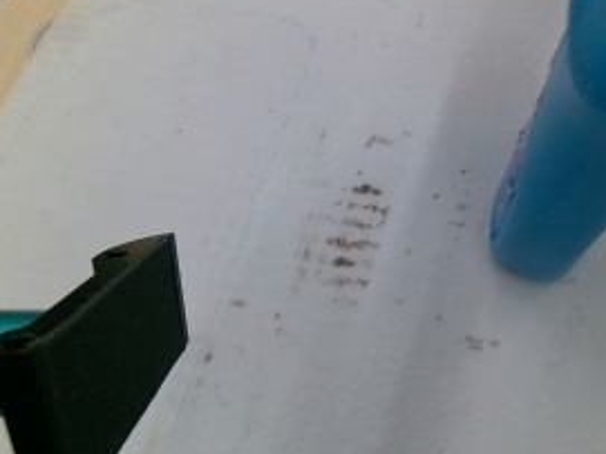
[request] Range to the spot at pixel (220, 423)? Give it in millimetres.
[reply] It's about 244 mm away.
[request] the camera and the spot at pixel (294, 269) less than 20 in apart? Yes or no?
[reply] yes
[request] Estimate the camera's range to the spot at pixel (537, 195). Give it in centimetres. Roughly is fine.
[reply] Somewhere near 17 cm.
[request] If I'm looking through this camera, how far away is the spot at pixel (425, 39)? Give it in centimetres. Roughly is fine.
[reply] Around 31 cm.
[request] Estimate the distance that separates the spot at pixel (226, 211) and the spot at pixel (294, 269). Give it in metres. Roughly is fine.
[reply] approx 0.06 m
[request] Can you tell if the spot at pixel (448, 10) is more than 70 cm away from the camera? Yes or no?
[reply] no
